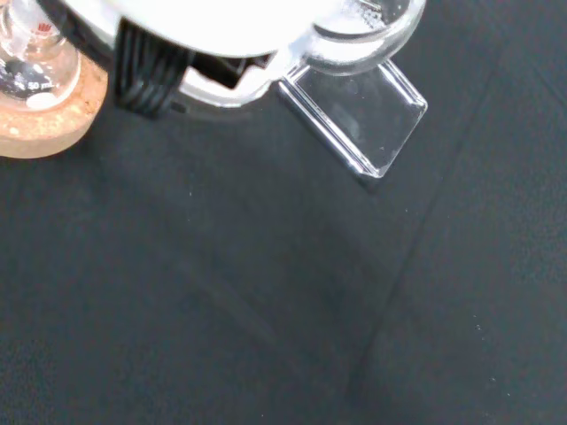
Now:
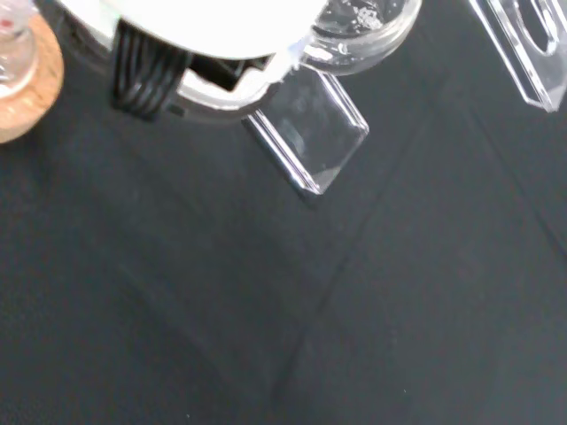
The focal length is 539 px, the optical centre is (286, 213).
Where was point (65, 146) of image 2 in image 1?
[117, 151]
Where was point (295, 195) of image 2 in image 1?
[354, 181]
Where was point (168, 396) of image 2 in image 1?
[241, 396]
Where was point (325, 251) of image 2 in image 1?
[392, 238]
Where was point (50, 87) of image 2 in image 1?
[95, 92]
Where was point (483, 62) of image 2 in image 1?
[547, 24]
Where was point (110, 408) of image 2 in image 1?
[183, 411]
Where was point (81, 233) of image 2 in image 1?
[140, 236]
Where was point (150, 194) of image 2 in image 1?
[204, 192]
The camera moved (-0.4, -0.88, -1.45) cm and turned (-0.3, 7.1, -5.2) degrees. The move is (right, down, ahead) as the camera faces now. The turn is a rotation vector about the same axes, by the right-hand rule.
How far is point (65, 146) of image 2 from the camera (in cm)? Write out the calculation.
Same point in image 1: (117, 151)
Lens distortion: small
With the camera's turn undone = (117, 151) rotated by (0.3, -7.1, 5.2) degrees = (47, 126)
Parallax in y = 126 - 146 = -20 px
Pixels from centre = 126 - 213 = -87 px
Depth = (focal length × move down - pixels from centre × move ahead) / parallax = (539 × (-0.88) - (-87) × (-1.45)) / (-20) = (-474.32 - 126.15) / (-20) = -600.47 / (-20) = 30.0 cm
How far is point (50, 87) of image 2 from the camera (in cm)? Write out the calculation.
Same point in image 1: (95, 92)
Lens distortion: small
With the camera's turn undone = (95, 92) rotated by (0.3, -7.1, 5.2) degrees = (29, 62)
Parallax in y = 62 - 87 = -25 px
Pixels from centre = 62 - 213 = -151 px
Depth = (focal length × move down - pixels from centre × move ahead) / parallax = (539 × (-0.88) - (-151) × (-1.45)) / (-25) = (-474.32 - 218.95) / (-25) = -693.27 / (-25) = 27.7 cm
